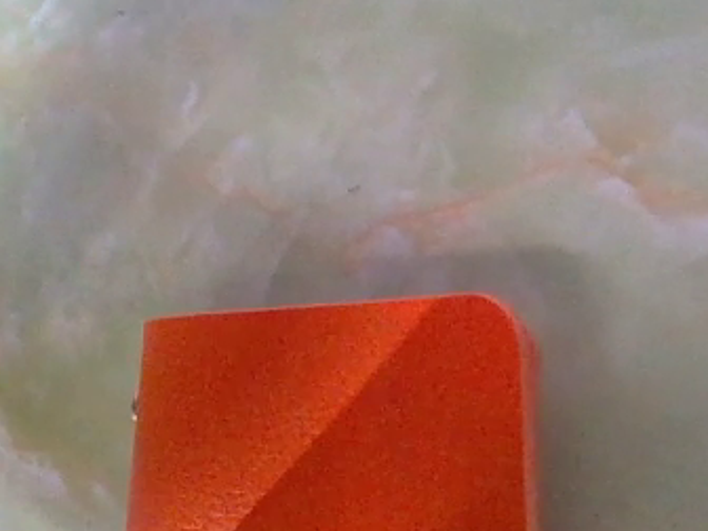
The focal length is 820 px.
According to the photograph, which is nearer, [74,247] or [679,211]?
[679,211]

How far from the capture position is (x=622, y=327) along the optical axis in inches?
4.03

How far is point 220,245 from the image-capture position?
0.492 ft

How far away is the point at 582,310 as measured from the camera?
10.6 centimetres

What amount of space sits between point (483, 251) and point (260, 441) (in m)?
0.042

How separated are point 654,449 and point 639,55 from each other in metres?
0.051

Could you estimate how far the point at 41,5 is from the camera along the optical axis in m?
0.206

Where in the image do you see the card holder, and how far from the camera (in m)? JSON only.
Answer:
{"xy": [338, 441], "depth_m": 0.109}

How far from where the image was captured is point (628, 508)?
9.7 centimetres

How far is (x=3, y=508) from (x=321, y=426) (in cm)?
10.0

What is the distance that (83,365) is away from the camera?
0.167m

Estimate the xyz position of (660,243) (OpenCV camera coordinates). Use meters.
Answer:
(0.038, -0.003, 0.102)

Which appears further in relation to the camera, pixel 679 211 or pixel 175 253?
pixel 175 253

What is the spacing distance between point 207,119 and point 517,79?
65 mm

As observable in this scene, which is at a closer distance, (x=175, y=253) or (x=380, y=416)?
(x=380, y=416)

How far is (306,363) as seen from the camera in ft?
0.375

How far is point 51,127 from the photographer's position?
0.192m

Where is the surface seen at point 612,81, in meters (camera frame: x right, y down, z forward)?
(0.035, -0.025, 0.110)
